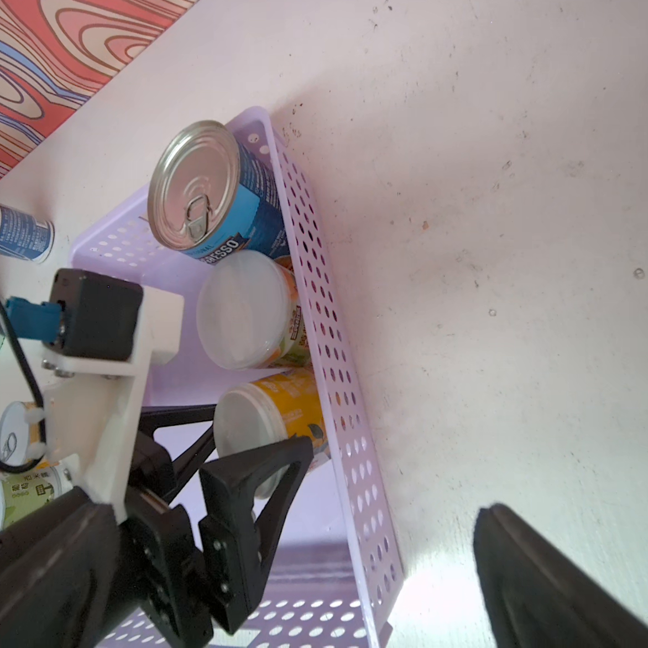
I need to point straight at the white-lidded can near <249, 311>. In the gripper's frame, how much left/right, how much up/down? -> left by 37 millimetres, down by 20 millimetres
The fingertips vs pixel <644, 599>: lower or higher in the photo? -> higher
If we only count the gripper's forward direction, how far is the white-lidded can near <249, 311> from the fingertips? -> ~160 millimetres
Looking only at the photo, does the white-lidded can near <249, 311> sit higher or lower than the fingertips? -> higher
